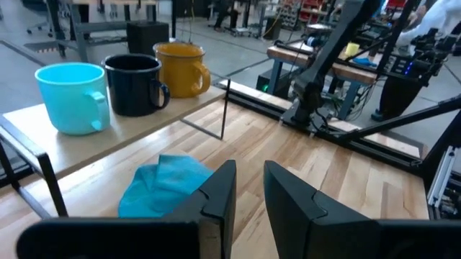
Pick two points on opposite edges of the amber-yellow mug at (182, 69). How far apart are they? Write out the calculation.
Physical size ≈ 13.1 cm
Endpoints: (178, 42), (188, 97)
Apparent size = √((188 − 178)² + (97 − 42)²) = 56 px
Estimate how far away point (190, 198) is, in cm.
6.8
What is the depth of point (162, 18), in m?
4.550
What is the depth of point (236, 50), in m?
4.694
